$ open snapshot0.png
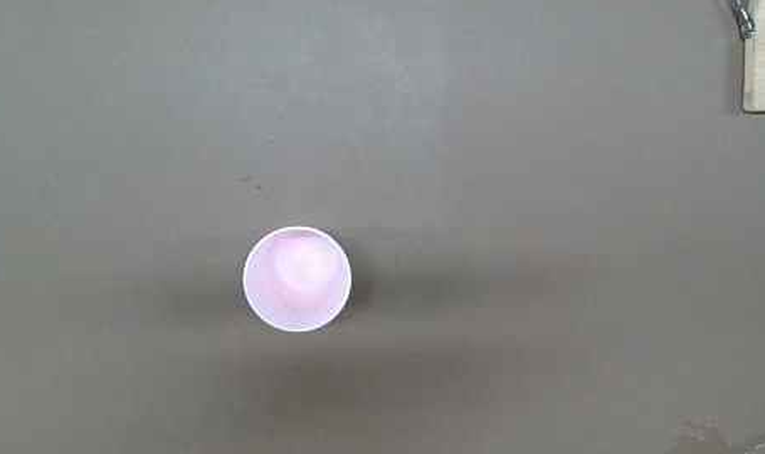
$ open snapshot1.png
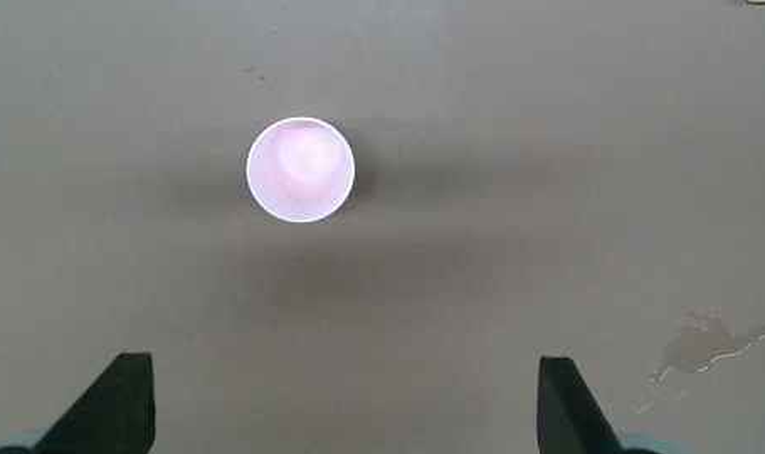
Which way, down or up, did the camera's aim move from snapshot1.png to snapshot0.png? Up
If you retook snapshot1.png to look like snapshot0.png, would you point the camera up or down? Up
